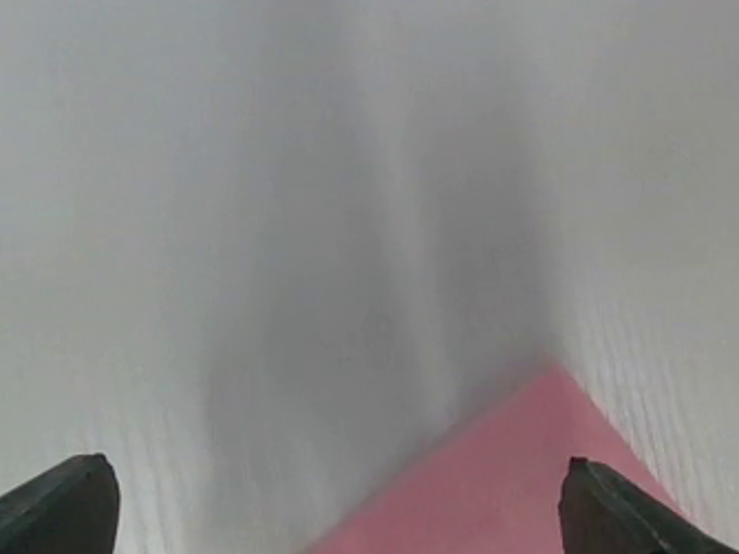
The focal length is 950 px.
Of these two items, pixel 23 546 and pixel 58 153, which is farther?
pixel 58 153

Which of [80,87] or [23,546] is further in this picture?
[80,87]

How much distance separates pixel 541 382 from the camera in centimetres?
18.1

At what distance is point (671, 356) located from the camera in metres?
0.180

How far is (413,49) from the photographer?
182mm

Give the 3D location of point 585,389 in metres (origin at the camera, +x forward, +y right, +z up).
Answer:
(0.181, 0.042, -0.022)

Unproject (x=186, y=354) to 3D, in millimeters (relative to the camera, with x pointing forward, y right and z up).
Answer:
(184, -36, -15)

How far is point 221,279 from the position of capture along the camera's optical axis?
0.184m

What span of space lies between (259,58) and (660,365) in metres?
0.096

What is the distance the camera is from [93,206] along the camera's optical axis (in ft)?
0.606

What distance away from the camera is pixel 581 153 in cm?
18.1

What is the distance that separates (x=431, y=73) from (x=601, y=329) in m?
0.058

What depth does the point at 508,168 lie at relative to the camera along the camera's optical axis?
0.182 m

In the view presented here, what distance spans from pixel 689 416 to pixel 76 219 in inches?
4.89

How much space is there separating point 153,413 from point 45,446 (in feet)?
0.075

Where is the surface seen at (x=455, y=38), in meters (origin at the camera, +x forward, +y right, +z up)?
(0.182, 0.016, 0.044)

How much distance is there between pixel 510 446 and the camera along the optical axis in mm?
181

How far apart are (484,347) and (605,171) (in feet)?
0.132

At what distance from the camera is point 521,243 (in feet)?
0.595

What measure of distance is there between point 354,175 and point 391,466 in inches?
2.22
